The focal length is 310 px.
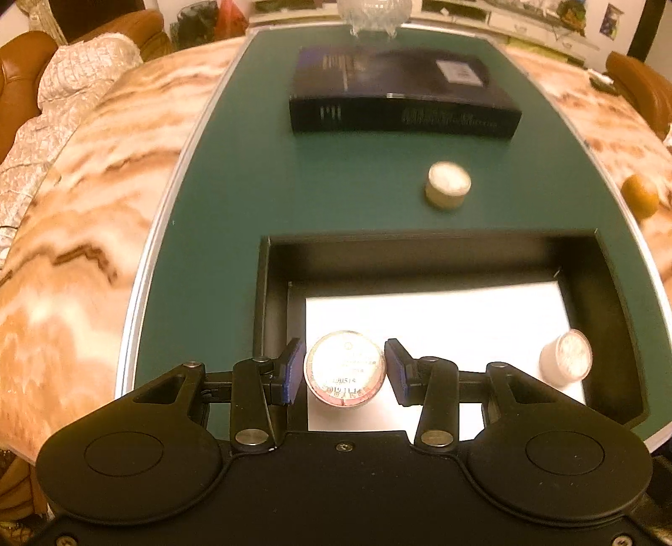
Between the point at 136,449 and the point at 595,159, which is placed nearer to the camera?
the point at 136,449

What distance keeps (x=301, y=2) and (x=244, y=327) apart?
77.32 inches

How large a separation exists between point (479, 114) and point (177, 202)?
351 mm

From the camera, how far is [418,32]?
539 millimetres

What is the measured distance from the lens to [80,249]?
0.280 m

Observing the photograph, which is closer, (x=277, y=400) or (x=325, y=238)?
(x=277, y=400)

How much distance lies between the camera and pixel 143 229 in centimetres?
29.0

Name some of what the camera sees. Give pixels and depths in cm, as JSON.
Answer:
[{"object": "green mat", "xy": [235, 201], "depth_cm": 28.8}, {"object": "long dark closed box", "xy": [399, 97], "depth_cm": 29.8}, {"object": "open black box", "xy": [474, 251], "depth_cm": 21.7}, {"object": "small round tin", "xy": [345, 368], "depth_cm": 14.0}]

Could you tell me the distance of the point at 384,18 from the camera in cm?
46.2

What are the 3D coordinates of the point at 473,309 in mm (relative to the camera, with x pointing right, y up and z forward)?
(102, -31, 232)

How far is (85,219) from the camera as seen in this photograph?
0.302 meters

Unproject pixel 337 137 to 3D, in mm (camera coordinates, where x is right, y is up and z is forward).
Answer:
(-7, 150, 333)

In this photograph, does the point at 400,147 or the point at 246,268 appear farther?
the point at 400,147

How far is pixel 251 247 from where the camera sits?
0.862ft

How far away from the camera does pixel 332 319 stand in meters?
0.230

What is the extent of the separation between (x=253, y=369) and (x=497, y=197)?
0.295m

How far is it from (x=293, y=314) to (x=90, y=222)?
0.305 meters

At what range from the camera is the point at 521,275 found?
9.58 inches
